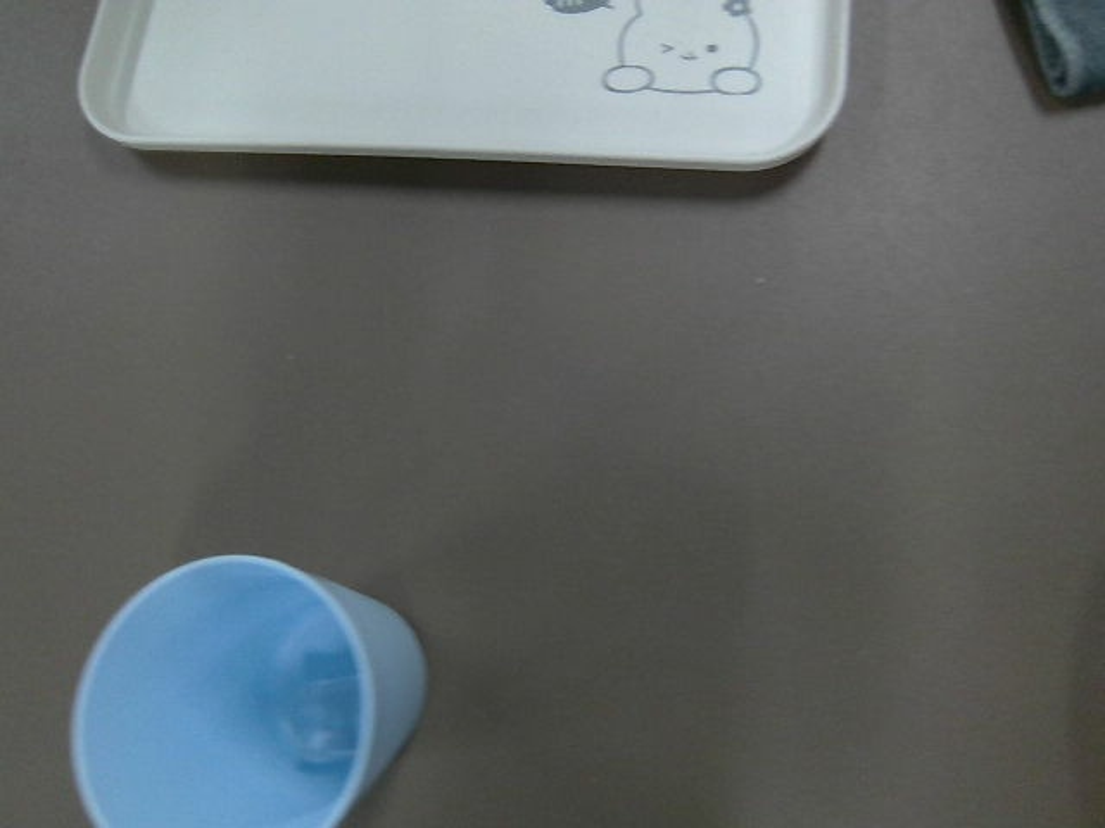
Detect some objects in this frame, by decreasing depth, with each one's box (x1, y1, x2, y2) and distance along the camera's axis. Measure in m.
- white tray: [79, 0, 851, 169], 0.308 m
- blue plastic cup: [73, 555, 426, 828], 0.248 m

